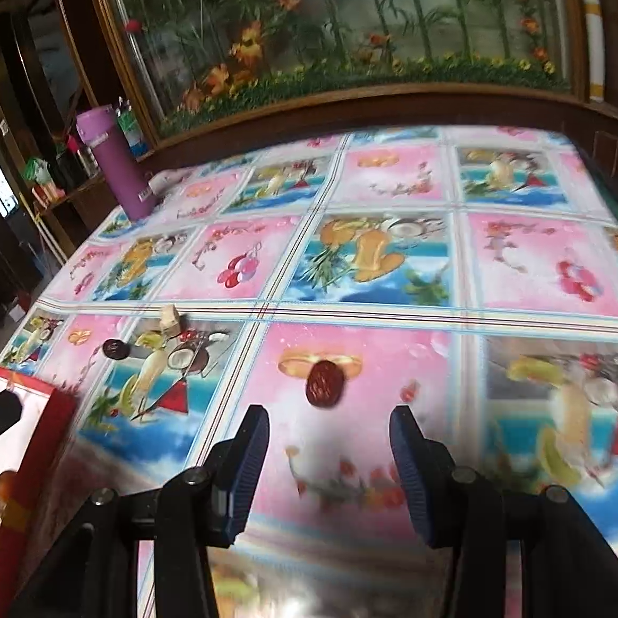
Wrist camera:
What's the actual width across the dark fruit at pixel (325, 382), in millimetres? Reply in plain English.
The dark fruit at pixel (325, 382) measures 22 mm across.
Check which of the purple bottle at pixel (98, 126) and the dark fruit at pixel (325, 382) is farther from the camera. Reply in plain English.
In this photo, of the purple bottle at pixel (98, 126) and the dark fruit at pixel (325, 382), the more distant one is the purple bottle.
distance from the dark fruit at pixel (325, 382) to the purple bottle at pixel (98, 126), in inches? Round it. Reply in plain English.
The vector from the dark fruit at pixel (325, 382) to the purple bottle at pixel (98, 126) has a length of 20 in.
